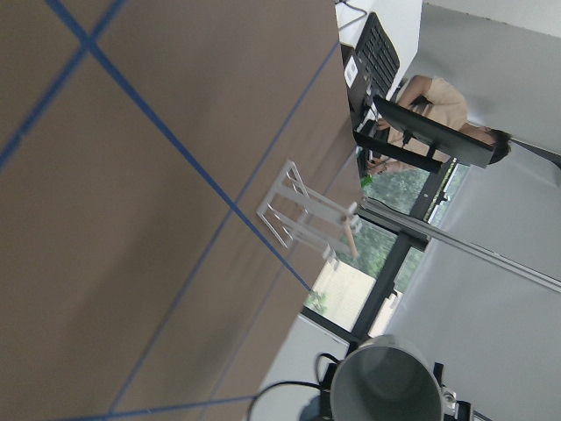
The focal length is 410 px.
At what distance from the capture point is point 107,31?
38.8 centimetres

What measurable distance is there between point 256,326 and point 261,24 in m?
0.780

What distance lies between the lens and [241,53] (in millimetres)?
572

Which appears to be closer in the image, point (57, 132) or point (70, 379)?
point (57, 132)

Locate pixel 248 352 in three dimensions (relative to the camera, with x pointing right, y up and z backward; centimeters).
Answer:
(-9.0, -38.6, -113.2)

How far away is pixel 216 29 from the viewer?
0.510 metres

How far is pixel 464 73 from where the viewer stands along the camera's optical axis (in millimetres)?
2510

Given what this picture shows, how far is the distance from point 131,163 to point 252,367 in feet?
2.963

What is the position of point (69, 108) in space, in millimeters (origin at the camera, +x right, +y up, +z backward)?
(-202, 100, -389)

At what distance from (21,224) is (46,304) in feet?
0.380

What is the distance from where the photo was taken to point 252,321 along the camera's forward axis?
1.059 meters

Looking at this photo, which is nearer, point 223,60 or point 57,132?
point 57,132

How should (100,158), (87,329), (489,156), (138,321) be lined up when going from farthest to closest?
(489,156) > (138,321) > (87,329) > (100,158)

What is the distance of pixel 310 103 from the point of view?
82.5 cm

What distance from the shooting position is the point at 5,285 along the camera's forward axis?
0.409 meters

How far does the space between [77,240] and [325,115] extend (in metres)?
0.614

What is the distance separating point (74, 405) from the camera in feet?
1.901

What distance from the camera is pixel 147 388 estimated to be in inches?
29.10

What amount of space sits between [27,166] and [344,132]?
0.811m

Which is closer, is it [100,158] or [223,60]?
[100,158]

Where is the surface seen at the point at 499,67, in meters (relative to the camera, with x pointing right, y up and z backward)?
(1.249, 0.834, -2.326)

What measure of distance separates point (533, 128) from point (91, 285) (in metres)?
2.893

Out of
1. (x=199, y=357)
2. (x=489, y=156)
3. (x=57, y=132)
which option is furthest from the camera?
(x=489, y=156)
